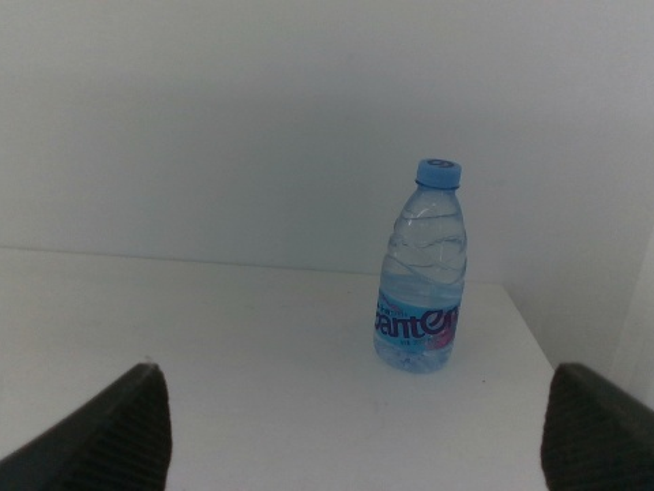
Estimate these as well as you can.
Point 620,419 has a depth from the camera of 9.3 centimeters.
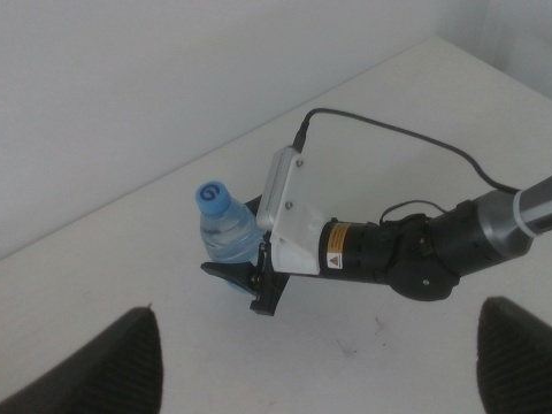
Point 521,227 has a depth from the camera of 37.5 centimeters.
